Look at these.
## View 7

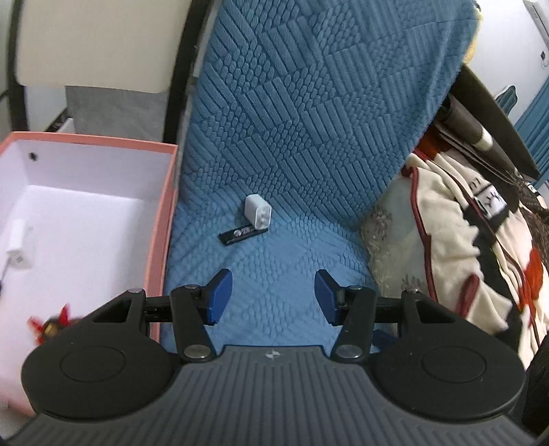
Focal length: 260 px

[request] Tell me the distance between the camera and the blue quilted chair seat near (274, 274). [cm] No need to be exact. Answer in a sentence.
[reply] The blue quilted chair seat near (274, 274) appears at a camera distance of 39 cm.
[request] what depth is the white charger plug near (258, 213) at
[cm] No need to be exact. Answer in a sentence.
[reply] Relative to the camera, the white charger plug near (258, 213) sits at a depth of 40 cm.
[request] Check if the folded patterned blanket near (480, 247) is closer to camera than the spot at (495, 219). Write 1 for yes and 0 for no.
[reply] 1
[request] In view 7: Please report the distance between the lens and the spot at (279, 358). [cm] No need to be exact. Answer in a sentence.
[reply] The camera is separated from the spot at (279, 358) by 6 cm.
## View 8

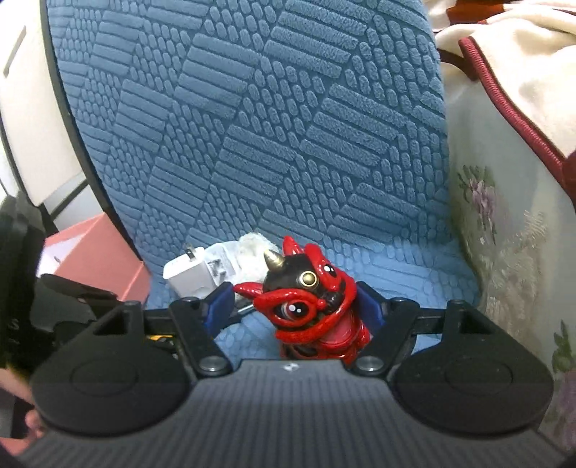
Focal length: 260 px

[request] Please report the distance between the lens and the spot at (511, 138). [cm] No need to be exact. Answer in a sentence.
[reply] Judging by eye, the spot at (511, 138) is 12 cm from the camera.
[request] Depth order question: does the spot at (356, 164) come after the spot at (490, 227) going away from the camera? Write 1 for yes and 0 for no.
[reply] 1
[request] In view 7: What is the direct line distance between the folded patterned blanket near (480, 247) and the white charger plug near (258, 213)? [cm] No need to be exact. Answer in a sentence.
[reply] The 3D distance between the folded patterned blanket near (480, 247) and the white charger plug near (258, 213) comes to 37 cm.
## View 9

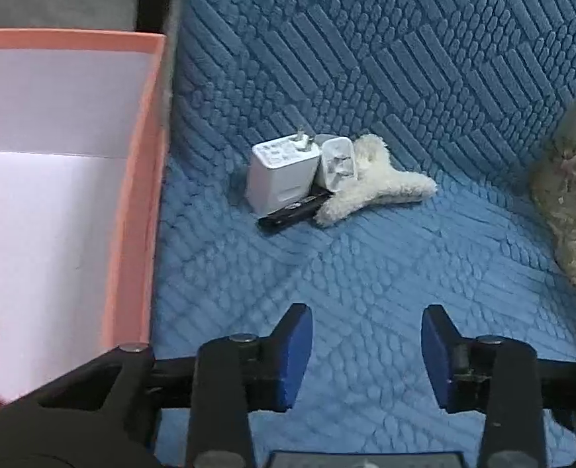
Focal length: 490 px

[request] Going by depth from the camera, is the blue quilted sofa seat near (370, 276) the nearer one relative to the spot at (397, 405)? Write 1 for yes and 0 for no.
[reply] 0
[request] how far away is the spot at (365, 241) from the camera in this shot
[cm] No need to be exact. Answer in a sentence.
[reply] The spot at (365, 241) has a depth from the camera of 40 cm.
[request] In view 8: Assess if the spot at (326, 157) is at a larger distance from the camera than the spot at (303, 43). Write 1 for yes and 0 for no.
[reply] 1
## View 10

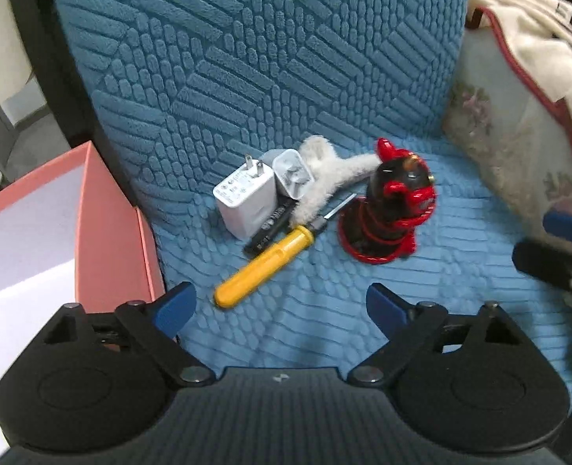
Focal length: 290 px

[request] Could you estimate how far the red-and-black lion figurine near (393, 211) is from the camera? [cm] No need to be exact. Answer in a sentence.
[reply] The estimated depth of the red-and-black lion figurine near (393, 211) from the camera is 20 cm.
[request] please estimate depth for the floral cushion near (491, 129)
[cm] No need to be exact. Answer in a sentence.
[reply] The floral cushion near (491, 129) sits 26 cm from the camera.
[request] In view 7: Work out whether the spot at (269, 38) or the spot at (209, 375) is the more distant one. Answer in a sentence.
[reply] Between the spot at (209, 375) and the spot at (269, 38), the one that lies farther from the camera is the spot at (269, 38).
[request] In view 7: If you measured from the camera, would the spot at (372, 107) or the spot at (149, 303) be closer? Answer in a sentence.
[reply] Measured from the camera, the closer of the spot at (372, 107) and the spot at (149, 303) is the spot at (149, 303).
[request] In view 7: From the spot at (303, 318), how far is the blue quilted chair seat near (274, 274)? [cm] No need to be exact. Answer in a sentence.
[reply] The segment joining the spot at (303, 318) and the blue quilted chair seat near (274, 274) has a length of 8 cm.
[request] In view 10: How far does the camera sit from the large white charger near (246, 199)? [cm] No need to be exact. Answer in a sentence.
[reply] Along the camera's viewing axis, the large white charger near (246, 199) is 23 cm out.
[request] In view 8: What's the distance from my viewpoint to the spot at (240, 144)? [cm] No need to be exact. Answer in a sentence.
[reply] The spot at (240, 144) appears at a camera distance of 23 cm.
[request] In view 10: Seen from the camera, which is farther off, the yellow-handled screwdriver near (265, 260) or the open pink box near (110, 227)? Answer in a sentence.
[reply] As for the yellow-handled screwdriver near (265, 260) and the open pink box near (110, 227), the farther away is the yellow-handled screwdriver.
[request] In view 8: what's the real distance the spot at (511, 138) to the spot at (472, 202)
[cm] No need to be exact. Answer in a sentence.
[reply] The actual distance between the spot at (511, 138) and the spot at (472, 202) is close to 9 cm.
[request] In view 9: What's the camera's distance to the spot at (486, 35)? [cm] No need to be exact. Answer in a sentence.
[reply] The distance between the camera and the spot at (486, 35) comes out to 36 cm.
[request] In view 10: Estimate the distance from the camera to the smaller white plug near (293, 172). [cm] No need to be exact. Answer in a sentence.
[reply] The depth of the smaller white plug near (293, 172) is 25 cm.
